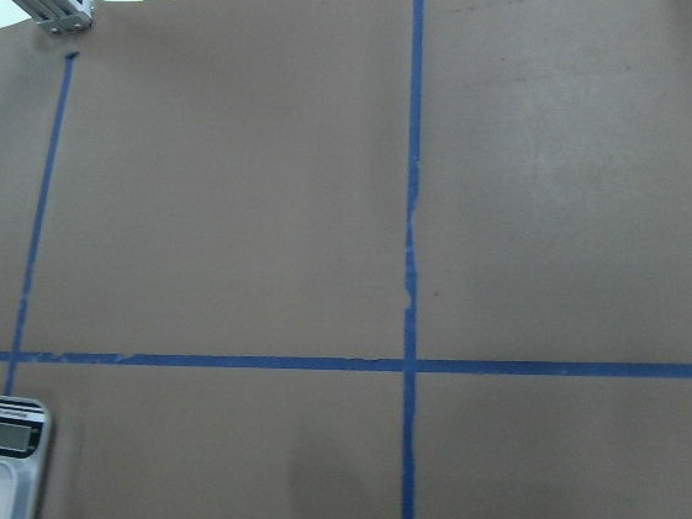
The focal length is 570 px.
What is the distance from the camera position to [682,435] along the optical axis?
0.381 meters

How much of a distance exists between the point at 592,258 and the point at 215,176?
0.342 metres

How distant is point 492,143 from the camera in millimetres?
476

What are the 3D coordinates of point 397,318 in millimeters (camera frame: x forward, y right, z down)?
(459, 42, 48)

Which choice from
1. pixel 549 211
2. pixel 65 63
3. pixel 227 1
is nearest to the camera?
pixel 549 211

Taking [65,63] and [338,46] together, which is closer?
[338,46]

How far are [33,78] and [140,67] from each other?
5.70 inches

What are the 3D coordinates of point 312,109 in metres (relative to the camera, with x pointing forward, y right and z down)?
(0.538, -0.031, -0.142)

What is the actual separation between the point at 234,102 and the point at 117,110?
139mm

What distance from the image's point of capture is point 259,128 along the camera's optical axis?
54.9cm

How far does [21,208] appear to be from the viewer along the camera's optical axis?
0.608 meters

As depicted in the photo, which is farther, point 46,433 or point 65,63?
point 65,63

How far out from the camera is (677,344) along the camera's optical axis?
0.397m

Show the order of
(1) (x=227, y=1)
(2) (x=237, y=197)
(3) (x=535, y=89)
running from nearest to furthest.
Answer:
(3) (x=535, y=89) → (2) (x=237, y=197) → (1) (x=227, y=1)

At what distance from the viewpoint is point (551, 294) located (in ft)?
1.412

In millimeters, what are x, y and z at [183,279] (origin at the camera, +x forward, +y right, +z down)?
(527, -150, 18)

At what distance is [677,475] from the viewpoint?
376mm

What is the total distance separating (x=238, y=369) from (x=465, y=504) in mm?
210

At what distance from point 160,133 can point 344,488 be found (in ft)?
1.266

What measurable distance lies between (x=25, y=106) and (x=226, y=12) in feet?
0.849

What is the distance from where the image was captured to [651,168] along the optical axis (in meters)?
0.434

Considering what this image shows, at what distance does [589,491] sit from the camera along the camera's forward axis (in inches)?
15.28

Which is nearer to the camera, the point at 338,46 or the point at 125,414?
the point at 125,414
